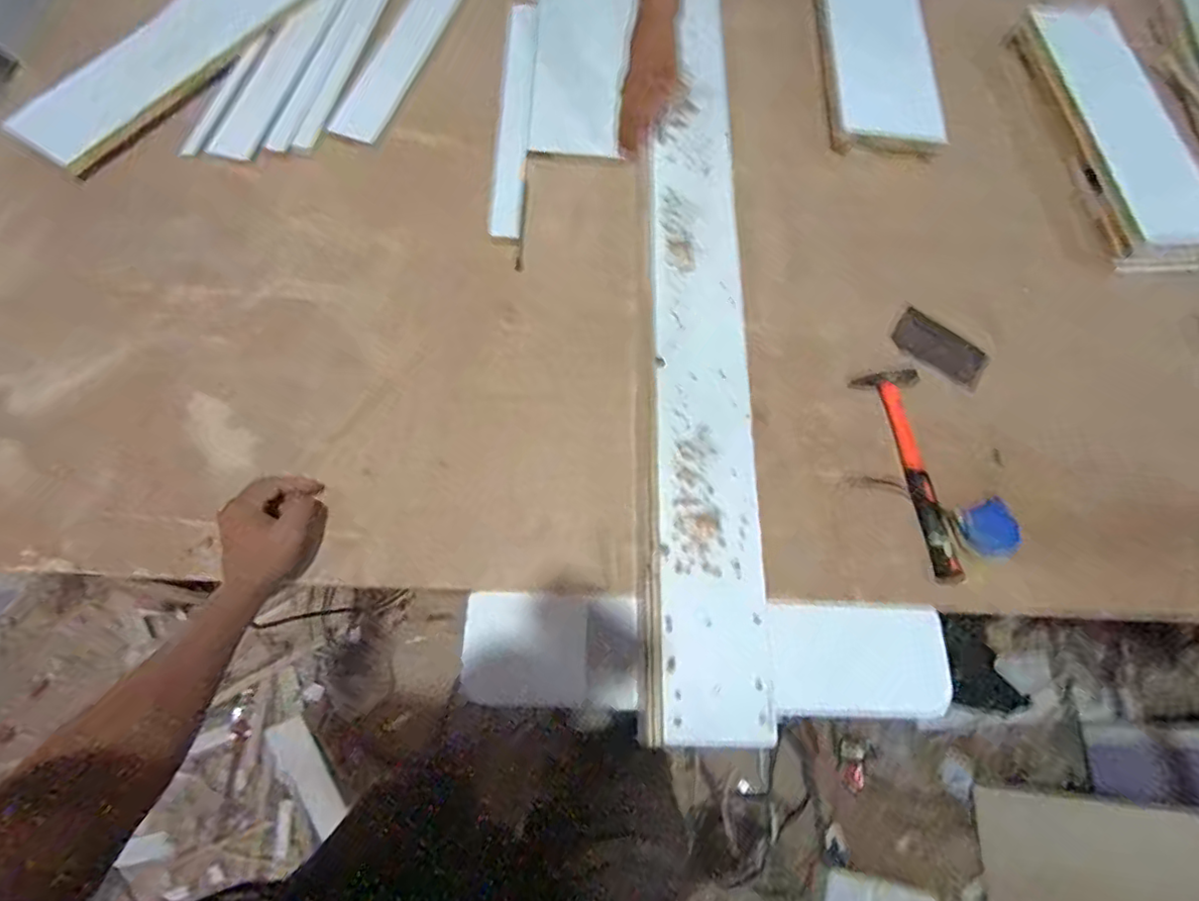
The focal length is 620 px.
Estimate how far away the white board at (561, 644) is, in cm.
67.8
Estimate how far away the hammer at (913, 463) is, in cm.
77.4
